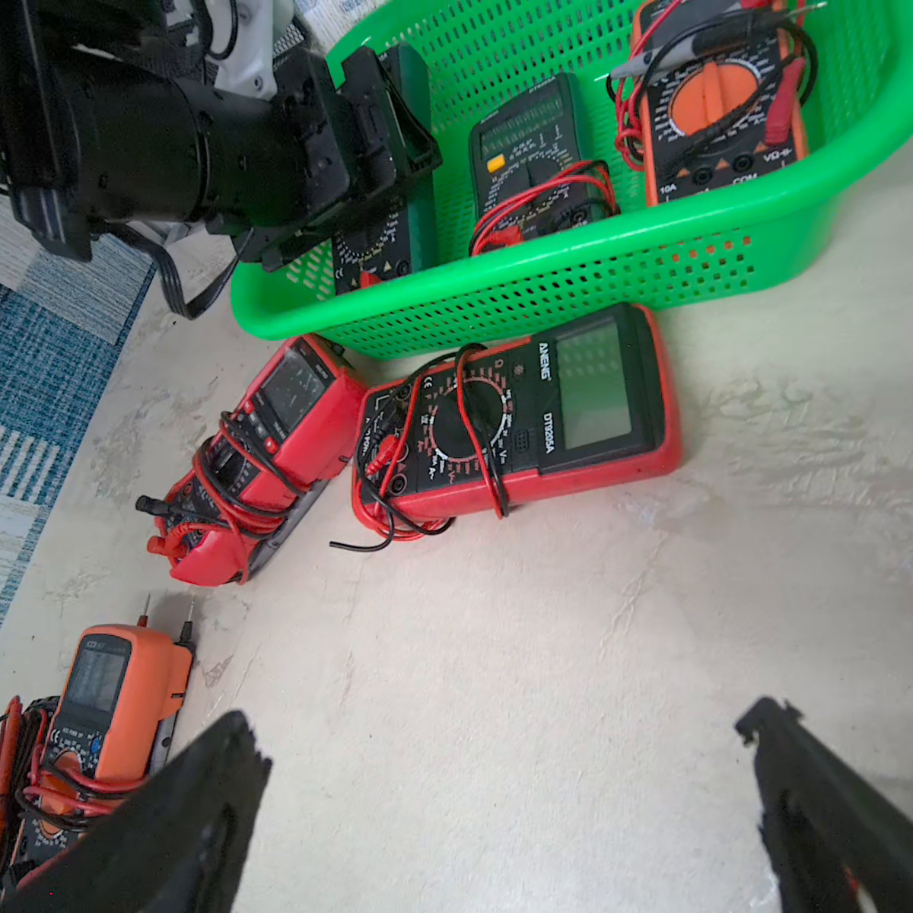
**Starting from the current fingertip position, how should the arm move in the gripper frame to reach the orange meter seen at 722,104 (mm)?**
112 right, 120 up, 251 forward

